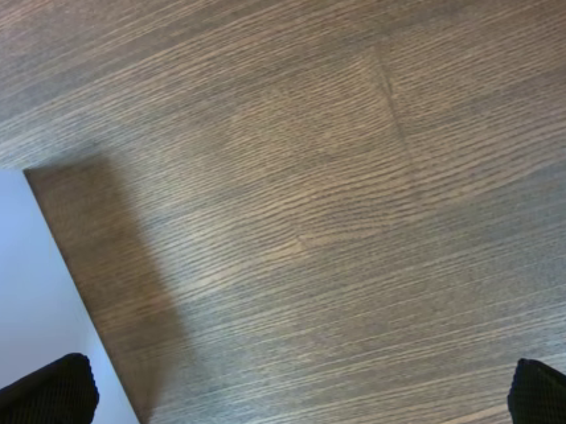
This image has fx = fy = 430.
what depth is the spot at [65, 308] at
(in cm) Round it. ~26 centimetres
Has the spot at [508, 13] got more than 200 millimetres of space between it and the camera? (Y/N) Y
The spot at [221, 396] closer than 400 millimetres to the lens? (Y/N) Y
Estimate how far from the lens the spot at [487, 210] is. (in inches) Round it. ~9 inches
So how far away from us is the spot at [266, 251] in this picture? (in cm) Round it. ~26 centimetres
